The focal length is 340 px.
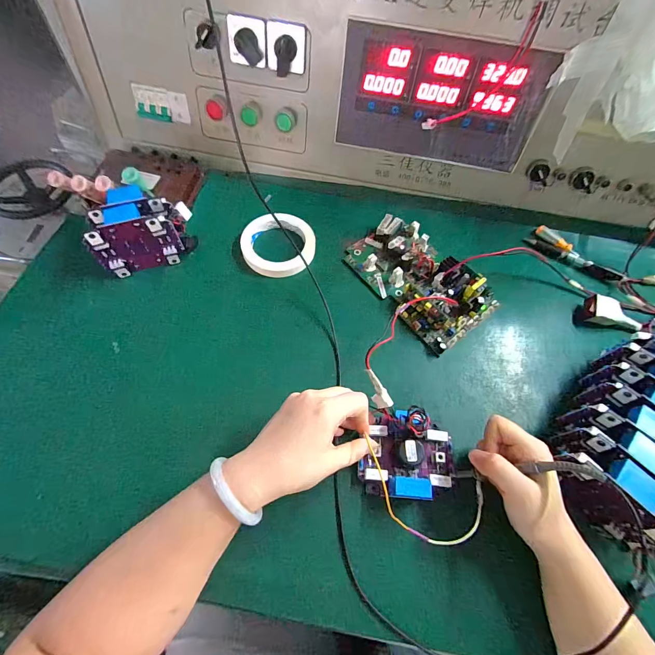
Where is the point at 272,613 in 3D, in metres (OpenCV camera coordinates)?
(-0.051, 0.266, 0.319)

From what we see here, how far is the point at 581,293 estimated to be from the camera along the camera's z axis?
0.469m

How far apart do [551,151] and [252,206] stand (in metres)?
0.439

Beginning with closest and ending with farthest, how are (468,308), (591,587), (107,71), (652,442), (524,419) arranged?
(591,587)
(652,442)
(524,419)
(468,308)
(107,71)

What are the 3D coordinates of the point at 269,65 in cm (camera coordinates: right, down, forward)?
(-7.4, -33.7, 44.0)

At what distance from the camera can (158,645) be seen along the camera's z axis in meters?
0.263

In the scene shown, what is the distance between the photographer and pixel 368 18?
396mm

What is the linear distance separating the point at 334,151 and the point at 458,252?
0.251 metres

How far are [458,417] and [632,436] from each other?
0.509 feet

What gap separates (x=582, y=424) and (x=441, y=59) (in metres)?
0.446

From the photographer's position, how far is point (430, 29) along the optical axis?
39.5 cm

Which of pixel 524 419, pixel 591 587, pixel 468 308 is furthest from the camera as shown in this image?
pixel 468 308

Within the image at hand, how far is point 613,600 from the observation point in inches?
11.24

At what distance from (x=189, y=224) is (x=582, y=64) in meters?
0.533

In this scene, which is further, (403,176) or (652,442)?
(403,176)

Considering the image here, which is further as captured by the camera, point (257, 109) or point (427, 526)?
point (257, 109)

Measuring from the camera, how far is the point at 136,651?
0.839 ft

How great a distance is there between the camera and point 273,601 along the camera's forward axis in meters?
0.323

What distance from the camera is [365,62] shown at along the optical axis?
16.80 inches

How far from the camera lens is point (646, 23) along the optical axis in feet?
1.164

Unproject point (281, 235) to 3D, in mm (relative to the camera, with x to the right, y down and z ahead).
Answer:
(-66, -130, 487)

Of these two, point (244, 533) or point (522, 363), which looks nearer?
point (244, 533)

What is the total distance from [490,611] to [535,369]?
0.263 meters
